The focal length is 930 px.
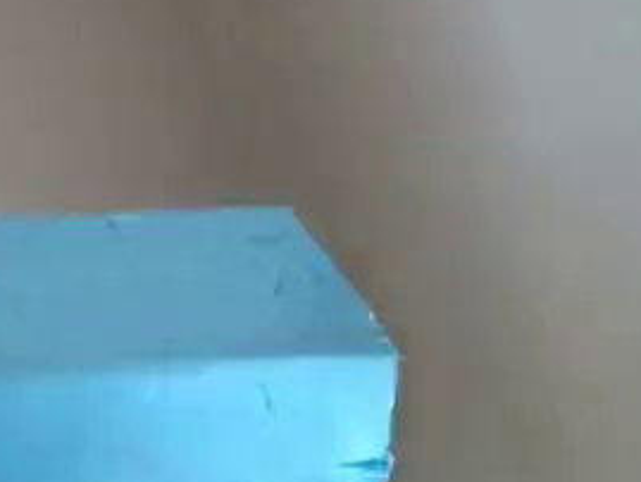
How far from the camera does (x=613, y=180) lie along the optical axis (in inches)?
17.58

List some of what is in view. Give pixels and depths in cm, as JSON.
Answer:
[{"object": "blue foam block", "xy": [158, 423], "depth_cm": 11.7}]

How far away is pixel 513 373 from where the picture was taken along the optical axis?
47.8 cm

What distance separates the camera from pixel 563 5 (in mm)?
402

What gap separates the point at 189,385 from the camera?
117 mm

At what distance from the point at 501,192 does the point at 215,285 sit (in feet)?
1.024

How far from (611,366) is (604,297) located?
0.042 meters

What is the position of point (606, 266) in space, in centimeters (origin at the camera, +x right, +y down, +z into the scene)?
(13.7, 1.1, 46.6)

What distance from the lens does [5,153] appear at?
1.171ft

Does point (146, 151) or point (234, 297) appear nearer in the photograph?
point (234, 297)

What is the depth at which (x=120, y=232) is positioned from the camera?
15.2cm

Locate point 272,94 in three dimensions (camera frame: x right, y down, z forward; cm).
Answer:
(-2.0, -6.1, 38.0)

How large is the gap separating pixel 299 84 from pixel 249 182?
0.047 metres

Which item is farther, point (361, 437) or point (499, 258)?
point (499, 258)

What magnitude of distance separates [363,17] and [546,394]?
22.4 centimetres

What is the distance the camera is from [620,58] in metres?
0.421

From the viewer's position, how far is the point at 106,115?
36.2 centimetres

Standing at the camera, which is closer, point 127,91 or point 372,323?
point 372,323
